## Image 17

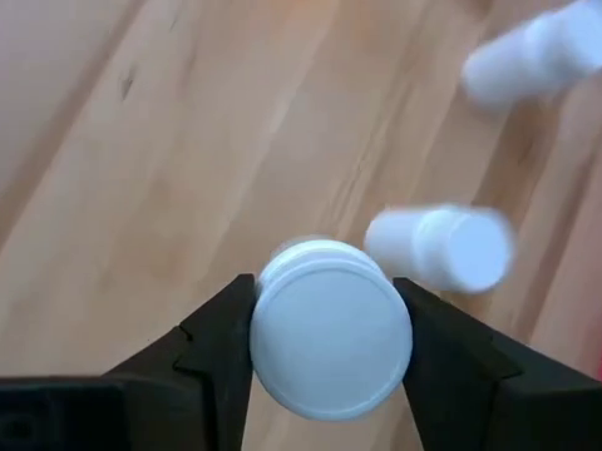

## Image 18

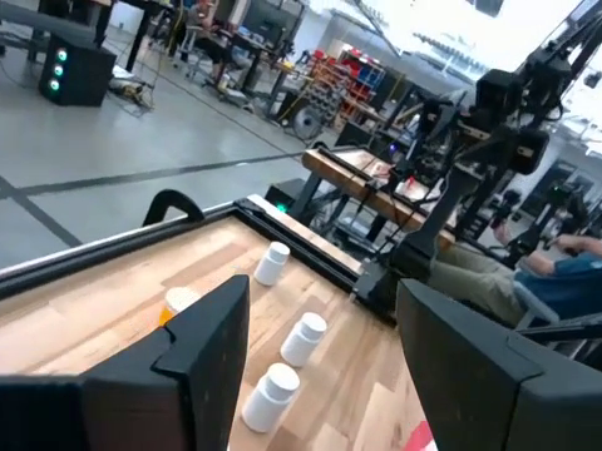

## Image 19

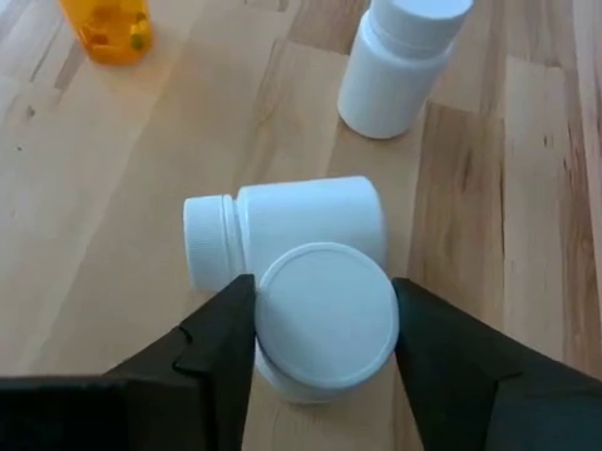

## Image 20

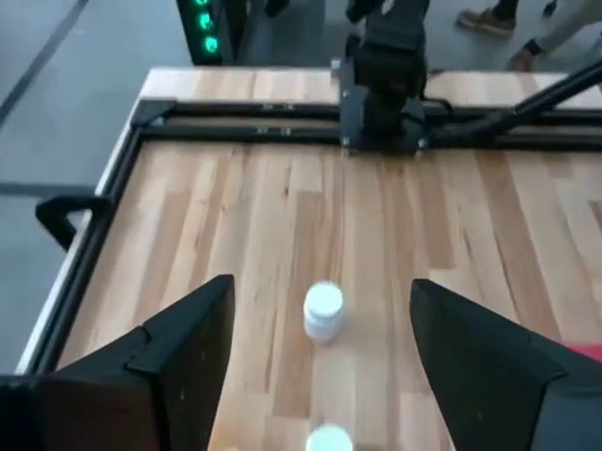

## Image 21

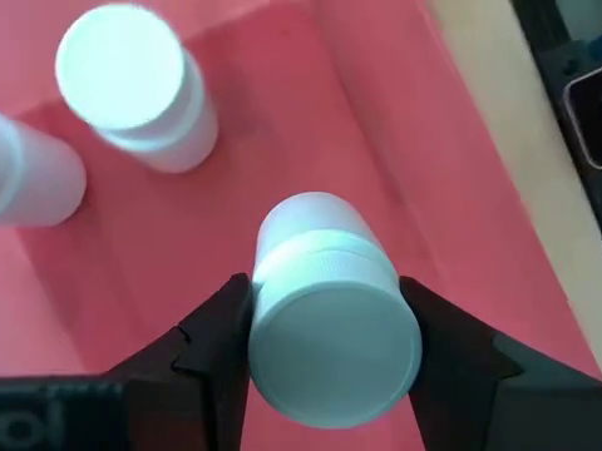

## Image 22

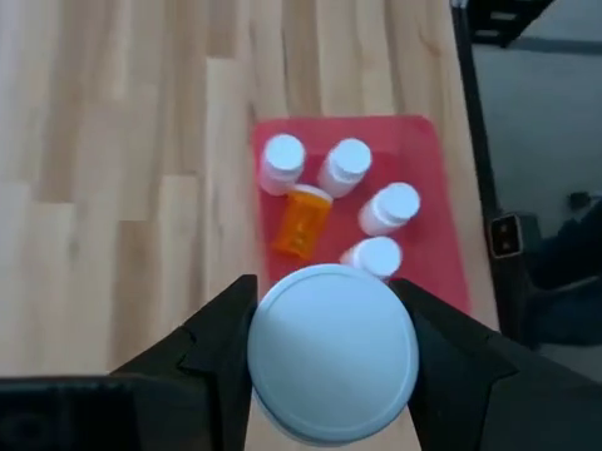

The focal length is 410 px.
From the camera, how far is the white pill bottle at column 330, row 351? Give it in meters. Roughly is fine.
I'd say 0.08 m.
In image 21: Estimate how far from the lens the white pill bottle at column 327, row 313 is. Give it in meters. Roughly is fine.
0.08 m, roughly.
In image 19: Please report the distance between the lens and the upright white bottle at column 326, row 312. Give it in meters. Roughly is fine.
Maybe 0.10 m.
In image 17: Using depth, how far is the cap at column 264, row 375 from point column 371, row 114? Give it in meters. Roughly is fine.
They're about 0.19 m apart.
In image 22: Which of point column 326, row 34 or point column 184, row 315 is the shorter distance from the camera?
Point column 184, row 315 is the nearer one.
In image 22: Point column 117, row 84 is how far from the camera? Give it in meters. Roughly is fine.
Somewhere near 0.44 m.
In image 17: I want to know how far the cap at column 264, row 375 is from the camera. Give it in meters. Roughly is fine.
Around 0.09 m.
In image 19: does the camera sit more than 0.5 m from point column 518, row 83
No
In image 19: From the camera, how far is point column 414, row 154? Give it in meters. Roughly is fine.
Somewhere near 0.20 m.
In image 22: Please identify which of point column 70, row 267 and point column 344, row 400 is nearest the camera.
Point column 344, row 400 is closest.
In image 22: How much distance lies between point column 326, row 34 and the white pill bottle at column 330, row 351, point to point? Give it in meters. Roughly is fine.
Best guess: 0.49 m.
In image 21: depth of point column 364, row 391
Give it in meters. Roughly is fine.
Maybe 0.09 m.
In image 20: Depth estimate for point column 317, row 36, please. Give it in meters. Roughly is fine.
I'd estimate 2.13 m.
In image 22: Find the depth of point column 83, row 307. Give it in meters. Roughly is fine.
Maybe 0.38 m.
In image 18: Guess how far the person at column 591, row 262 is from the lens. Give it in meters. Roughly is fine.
Its depth is about 1.90 m.
